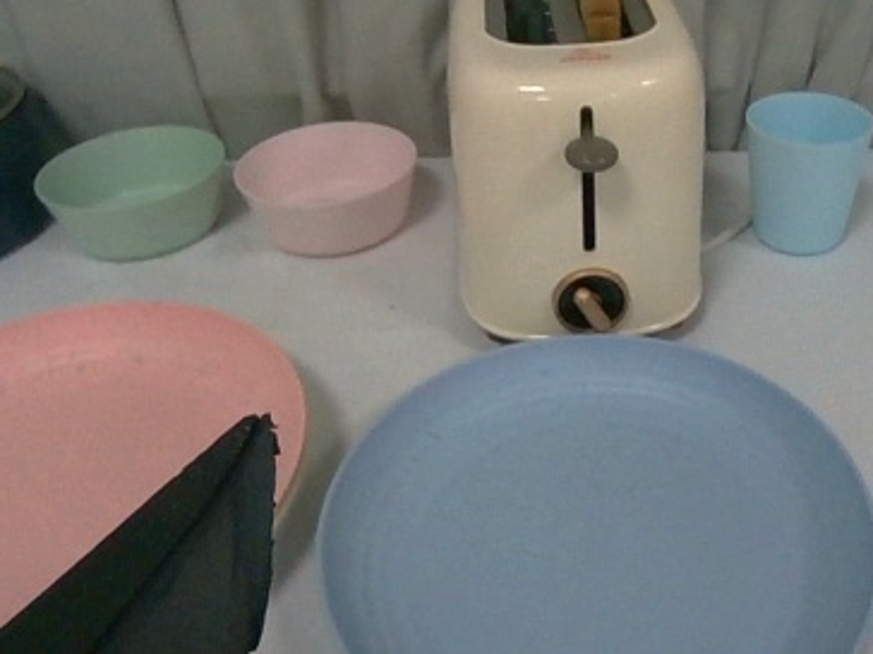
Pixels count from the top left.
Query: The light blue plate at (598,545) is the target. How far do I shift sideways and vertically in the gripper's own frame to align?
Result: 1.2 cm to the right / 25.1 cm down.
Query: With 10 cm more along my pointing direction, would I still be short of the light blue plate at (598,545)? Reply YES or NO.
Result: YES.
